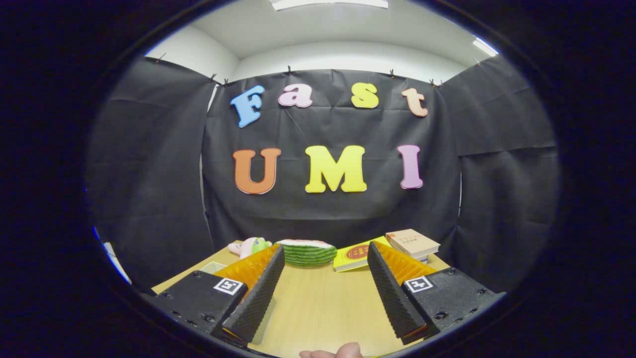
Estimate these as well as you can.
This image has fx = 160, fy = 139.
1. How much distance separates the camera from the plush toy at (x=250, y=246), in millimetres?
~627 mm
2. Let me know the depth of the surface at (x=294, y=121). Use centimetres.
~94.4 cm
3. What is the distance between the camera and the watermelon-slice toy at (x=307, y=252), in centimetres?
~61.6 cm
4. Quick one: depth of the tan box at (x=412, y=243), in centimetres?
~59.7 cm
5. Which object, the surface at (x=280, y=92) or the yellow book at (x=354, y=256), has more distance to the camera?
the surface at (x=280, y=92)
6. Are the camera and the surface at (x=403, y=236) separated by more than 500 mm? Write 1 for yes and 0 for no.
1
